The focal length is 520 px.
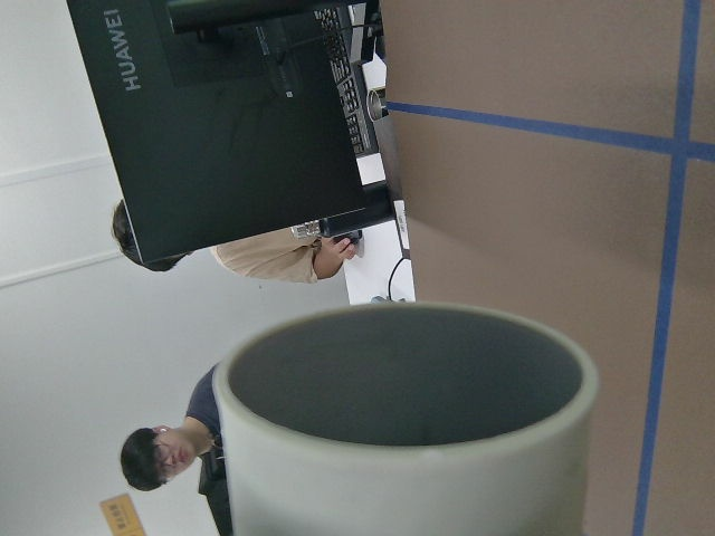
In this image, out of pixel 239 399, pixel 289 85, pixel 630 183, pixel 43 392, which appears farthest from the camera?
pixel 43 392

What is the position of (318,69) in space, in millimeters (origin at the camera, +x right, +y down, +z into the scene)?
(-57, -281, 738)

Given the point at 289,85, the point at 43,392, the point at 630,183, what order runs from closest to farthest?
the point at 630,183
the point at 289,85
the point at 43,392

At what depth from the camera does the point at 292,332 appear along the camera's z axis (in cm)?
14.8

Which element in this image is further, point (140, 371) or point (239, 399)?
point (140, 371)

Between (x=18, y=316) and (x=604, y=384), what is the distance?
99.24 inches

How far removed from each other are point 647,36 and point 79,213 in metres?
2.431

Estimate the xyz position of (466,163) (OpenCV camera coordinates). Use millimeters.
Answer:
(111, -106, 533)

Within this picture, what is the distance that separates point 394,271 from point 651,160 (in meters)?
0.788

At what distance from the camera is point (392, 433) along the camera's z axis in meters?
0.155

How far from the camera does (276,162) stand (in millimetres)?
708

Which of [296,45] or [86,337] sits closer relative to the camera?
[296,45]

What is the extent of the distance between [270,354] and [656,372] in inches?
13.25

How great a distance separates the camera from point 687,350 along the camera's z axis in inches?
13.50

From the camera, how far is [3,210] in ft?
7.105

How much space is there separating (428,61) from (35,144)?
7.138ft

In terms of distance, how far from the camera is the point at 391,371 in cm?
15.7

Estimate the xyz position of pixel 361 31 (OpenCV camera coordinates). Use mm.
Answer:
(4, -350, 771)

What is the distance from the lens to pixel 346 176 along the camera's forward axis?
744 mm

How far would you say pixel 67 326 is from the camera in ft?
7.764

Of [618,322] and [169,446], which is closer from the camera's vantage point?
[618,322]

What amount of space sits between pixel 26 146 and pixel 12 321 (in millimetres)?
763

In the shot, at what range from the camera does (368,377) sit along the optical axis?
0.156m
